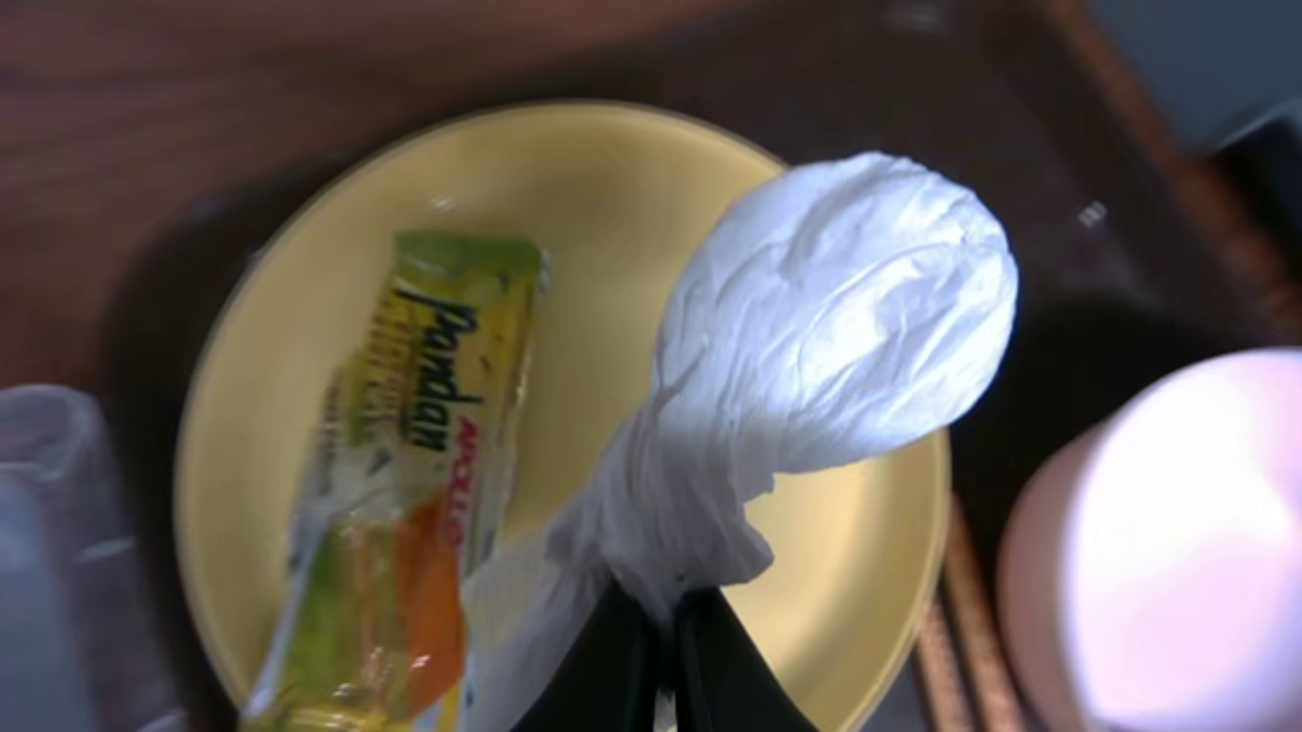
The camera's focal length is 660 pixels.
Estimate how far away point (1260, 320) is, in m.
0.205
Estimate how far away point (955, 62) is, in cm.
22.2
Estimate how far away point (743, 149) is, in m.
0.183
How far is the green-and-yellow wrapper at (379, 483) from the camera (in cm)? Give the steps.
Real span ~ 4.6 cm
Edges: (310, 467), (500, 513)
Span in the image = sqrt((500 - 310)**2 + (513 - 467)**2) = 195 px
Depth = focal length * real span / span in the image = 660 * 4.6 / 195 = 15.6 cm
